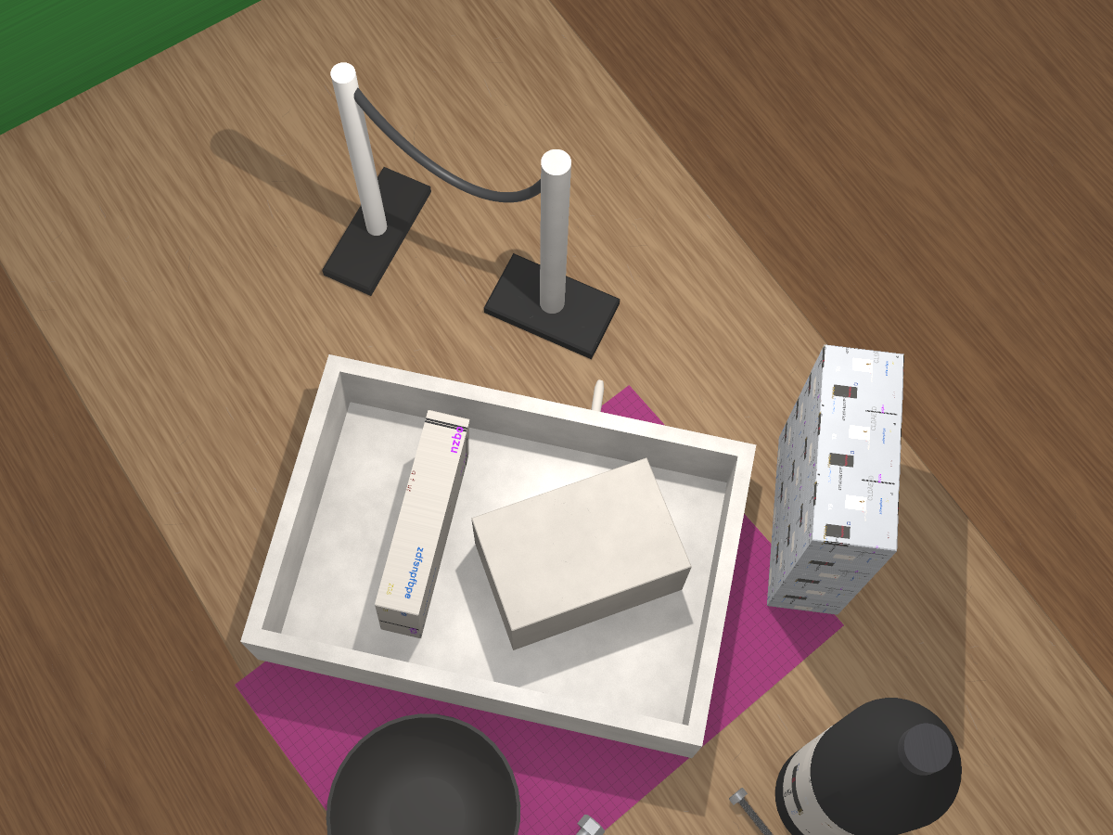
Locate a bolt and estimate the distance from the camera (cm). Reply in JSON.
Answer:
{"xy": [748, 810], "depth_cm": 112.4}

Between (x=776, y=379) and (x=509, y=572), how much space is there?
33.2 centimetres

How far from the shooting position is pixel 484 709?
1.15 metres

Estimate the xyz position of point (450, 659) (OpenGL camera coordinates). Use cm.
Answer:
(-9.1, -20.8, -117.2)

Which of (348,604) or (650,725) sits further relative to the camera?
(348,604)

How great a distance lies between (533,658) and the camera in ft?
3.85

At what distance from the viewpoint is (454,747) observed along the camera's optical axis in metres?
1.13

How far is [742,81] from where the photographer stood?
226.2 cm

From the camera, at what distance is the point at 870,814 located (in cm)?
90.3

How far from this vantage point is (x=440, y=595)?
119.2cm

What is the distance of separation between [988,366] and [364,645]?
1259 millimetres

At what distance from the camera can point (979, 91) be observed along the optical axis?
7.421ft

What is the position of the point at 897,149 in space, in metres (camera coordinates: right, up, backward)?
(0.555, 0.436, -2.219)

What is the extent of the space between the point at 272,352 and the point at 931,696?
669 millimetres

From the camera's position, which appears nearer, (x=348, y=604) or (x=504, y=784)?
(x=504, y=784)

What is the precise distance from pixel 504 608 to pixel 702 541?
0.21m

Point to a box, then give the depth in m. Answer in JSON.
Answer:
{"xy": [423, 524], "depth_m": 1.114}

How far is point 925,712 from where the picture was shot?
92.2 centimetres

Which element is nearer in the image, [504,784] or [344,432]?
[504,784]
